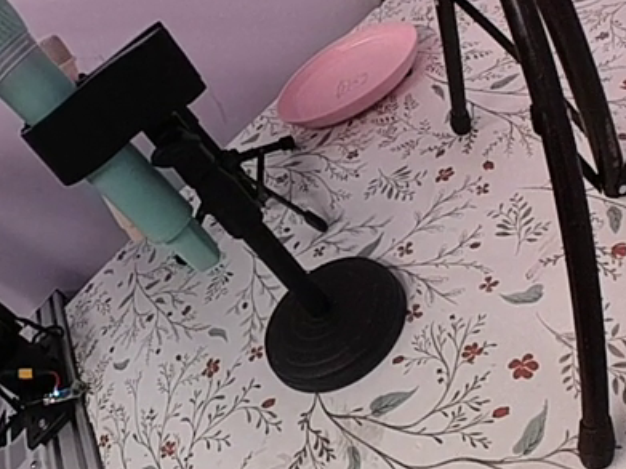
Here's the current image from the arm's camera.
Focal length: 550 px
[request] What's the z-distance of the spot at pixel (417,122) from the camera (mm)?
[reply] 518 mm
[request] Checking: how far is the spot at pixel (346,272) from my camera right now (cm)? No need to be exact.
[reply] 40 cm
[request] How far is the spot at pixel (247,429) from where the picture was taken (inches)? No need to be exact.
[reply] 14 in
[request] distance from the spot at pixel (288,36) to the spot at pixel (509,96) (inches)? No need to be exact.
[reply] 18 in
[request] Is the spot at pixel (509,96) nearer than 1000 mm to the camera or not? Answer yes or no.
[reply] Yes
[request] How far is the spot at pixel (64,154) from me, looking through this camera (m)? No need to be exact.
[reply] 0.26 m
